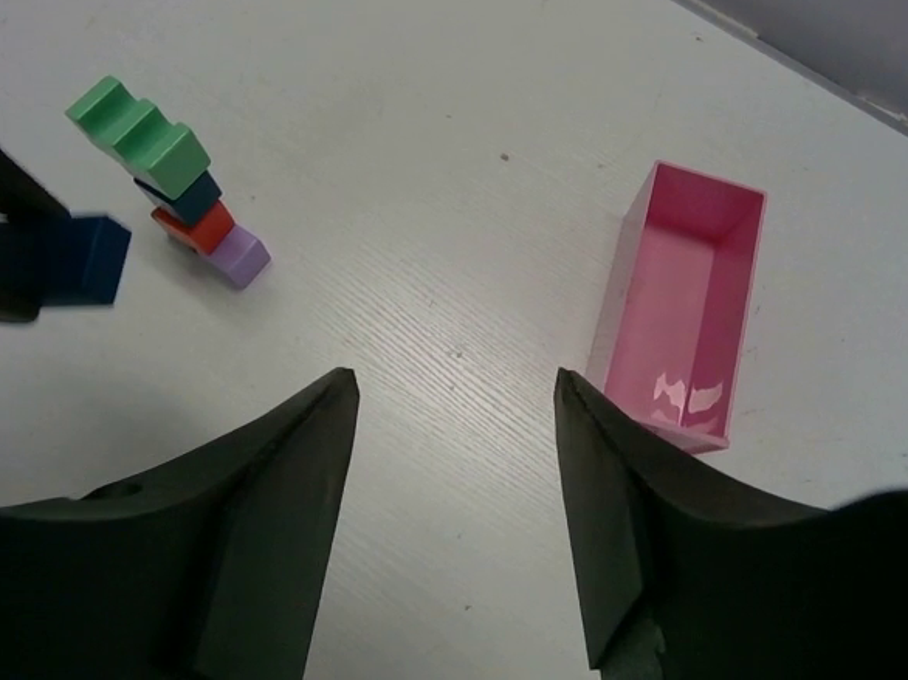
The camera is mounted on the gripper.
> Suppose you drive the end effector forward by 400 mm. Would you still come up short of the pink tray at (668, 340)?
no
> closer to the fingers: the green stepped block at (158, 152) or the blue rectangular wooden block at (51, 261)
blue rectangular wooden block
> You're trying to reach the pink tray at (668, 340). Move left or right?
right
